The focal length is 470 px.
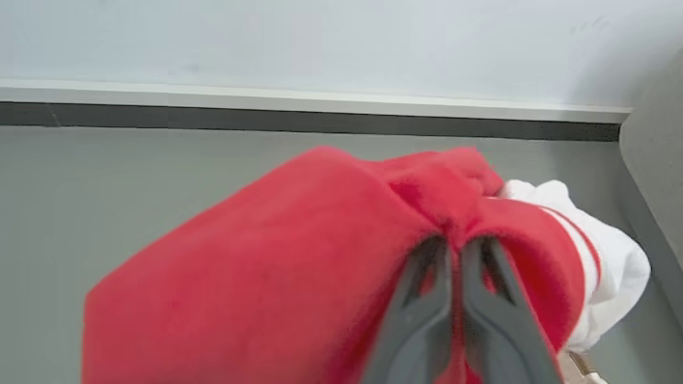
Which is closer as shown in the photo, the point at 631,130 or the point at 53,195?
the point at 631,130

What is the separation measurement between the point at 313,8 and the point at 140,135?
296 mm

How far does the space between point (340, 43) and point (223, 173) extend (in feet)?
0.744

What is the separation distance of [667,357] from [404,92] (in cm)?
49.0

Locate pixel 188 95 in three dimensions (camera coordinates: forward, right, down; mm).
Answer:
(656, -190, -124)

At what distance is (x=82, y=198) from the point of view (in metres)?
0.630

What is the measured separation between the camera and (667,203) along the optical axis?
1.583ft

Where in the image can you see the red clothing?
(243,320)

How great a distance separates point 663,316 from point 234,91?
63.4cm

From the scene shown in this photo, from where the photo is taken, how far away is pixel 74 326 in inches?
20.82

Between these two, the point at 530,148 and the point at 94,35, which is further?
the point at 530,148

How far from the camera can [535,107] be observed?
2.243 feet

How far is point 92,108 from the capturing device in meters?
0.677

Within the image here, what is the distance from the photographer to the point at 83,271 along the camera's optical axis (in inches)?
22.40

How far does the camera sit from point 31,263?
0.572 m

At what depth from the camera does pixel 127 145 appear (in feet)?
2.253

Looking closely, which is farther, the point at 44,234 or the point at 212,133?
the point at 212,133

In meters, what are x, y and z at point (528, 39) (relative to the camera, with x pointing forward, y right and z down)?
(0.601, 0.248, -0.208)
